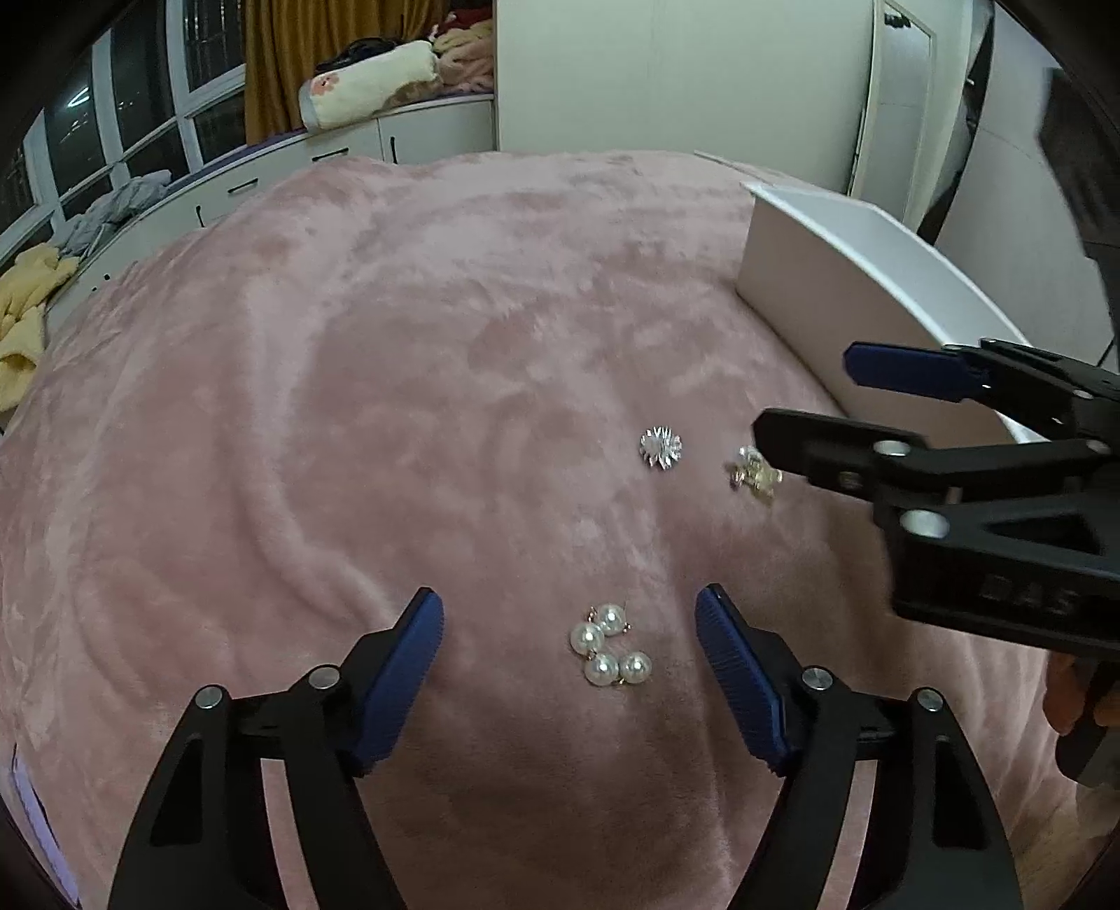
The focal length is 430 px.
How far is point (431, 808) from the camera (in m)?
0.11
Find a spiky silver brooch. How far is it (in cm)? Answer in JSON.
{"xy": [660, 448], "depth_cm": 20.3}
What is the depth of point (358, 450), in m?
0.17
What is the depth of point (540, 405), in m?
0.20
